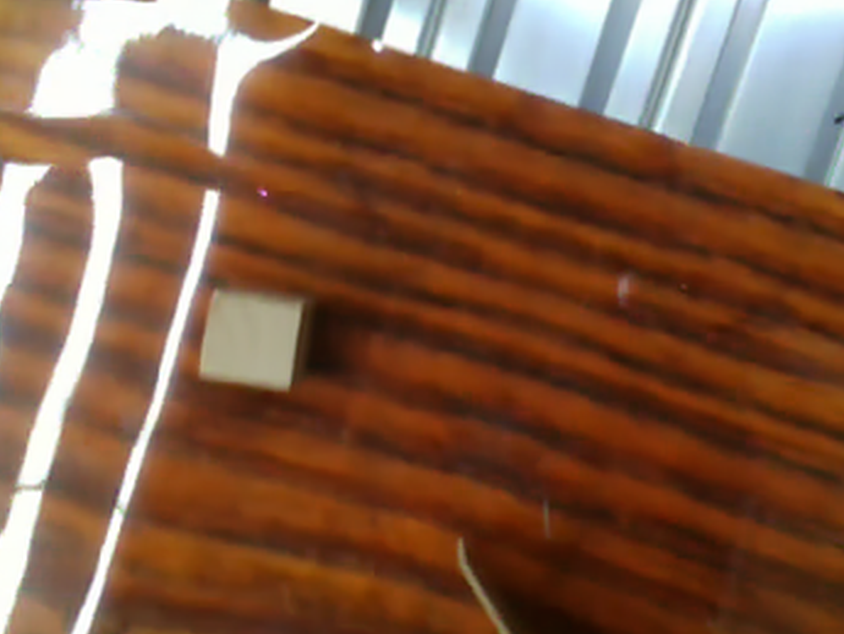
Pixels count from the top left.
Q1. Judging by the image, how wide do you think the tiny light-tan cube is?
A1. 0.032 m

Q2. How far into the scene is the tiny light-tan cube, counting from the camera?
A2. 0.362 m

